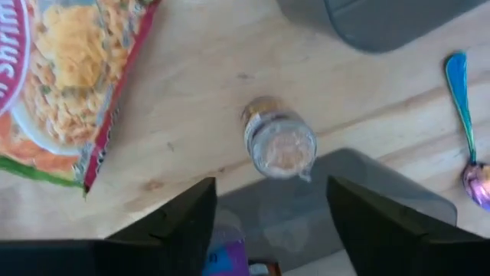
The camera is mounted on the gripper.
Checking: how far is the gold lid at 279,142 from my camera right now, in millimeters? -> 134
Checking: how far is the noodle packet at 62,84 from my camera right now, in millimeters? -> 118
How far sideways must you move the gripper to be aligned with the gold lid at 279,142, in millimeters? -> 7 right
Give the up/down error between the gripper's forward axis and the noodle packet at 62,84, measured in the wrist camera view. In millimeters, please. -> 40 up
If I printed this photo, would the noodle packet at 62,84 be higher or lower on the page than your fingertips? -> higher
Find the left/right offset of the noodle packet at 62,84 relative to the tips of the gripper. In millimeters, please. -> 99 left
